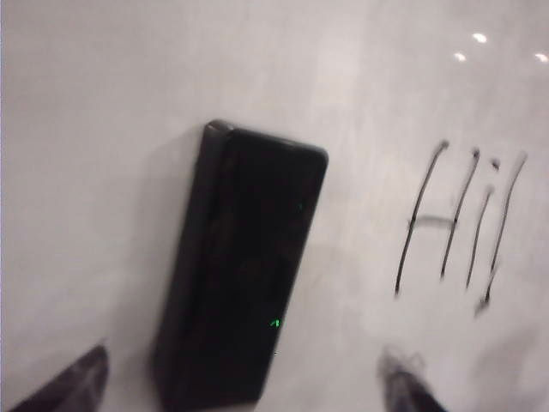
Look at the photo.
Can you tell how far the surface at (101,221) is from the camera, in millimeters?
148mm
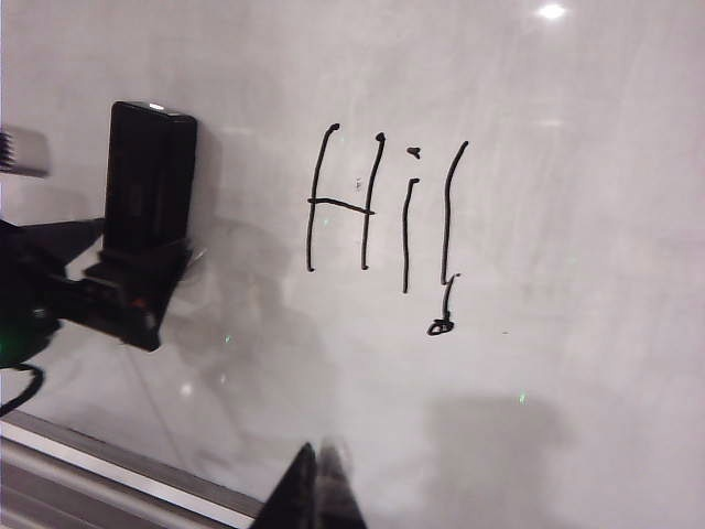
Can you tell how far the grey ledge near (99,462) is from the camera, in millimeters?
446mm
